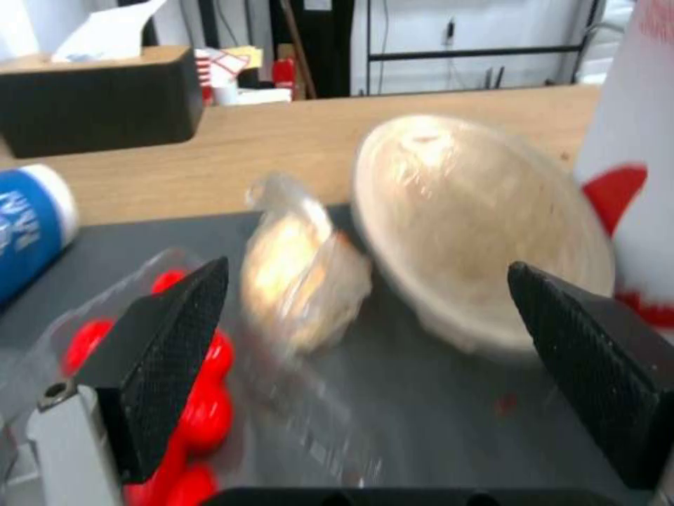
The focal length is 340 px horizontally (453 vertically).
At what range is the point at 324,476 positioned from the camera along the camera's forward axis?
0.610 ft

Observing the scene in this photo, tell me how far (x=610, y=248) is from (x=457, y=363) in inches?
4.01

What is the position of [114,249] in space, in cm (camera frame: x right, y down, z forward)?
(-20.7, -0.3, 31.4)

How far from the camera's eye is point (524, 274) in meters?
0.11

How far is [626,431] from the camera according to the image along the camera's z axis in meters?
0.07

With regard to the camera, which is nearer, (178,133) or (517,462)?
(517,462)

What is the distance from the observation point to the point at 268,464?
7.28 inches

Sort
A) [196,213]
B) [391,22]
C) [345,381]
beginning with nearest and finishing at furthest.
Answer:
[345,381] → [196,213] → [391,22]

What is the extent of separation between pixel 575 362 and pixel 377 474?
0.418ft

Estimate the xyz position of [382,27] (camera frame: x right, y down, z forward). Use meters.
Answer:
(0.294, -1.115, 2.231)

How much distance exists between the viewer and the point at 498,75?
238.6 cm

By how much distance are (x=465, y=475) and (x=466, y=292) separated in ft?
0.31

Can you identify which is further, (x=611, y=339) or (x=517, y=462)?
(x=517, y=462)

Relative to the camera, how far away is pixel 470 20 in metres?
2.21

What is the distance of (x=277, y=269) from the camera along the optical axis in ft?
0.74

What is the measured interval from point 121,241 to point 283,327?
0.20 meters

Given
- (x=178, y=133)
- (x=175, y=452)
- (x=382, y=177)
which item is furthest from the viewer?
(x=178, y=133)

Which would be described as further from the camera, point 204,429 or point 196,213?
point 196,213

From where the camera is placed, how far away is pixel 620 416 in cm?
7.4

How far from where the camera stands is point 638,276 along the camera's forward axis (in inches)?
7.06

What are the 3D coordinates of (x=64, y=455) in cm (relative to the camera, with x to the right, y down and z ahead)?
(-4.9, 2.7, 6.1)

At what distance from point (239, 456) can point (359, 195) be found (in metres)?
0.15
